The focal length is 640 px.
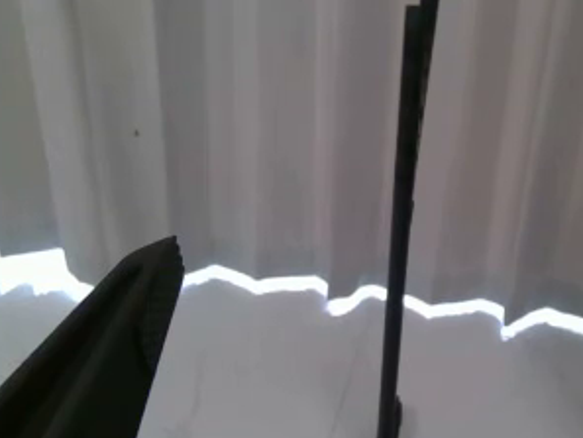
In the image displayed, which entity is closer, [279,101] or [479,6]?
[479,6]

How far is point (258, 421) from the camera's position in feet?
3.83

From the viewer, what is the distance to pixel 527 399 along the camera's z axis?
1.20 meters

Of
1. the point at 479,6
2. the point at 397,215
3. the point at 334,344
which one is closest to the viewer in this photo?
the point at 397,215

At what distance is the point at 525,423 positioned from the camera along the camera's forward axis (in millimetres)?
1142

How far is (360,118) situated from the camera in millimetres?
1322

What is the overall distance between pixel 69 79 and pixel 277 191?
18.24 inches

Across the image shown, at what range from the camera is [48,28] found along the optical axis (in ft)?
4.16

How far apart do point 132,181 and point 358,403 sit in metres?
0.67

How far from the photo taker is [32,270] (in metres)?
1.54

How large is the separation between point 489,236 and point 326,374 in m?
0.47

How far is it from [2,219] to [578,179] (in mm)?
1257

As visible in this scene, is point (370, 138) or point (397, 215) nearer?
point (397, 215)

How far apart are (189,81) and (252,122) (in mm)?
147

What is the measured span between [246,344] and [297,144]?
0.44 meters

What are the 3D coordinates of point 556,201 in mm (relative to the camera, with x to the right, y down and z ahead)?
(565, -39, 1306)

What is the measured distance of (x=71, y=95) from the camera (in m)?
1.32

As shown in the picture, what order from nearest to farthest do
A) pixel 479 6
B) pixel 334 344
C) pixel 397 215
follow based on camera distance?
pixel 397 215
pixel 479 6
pixel 334 344

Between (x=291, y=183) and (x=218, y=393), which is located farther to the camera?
(x=291, y=183)

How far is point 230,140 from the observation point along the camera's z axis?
1.41 metres

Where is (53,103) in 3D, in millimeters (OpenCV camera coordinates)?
(-452, -221, 1327)

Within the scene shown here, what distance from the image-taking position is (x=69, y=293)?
4.897 ft

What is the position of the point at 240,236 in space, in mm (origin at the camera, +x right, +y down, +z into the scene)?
(-112, 44, 1520)
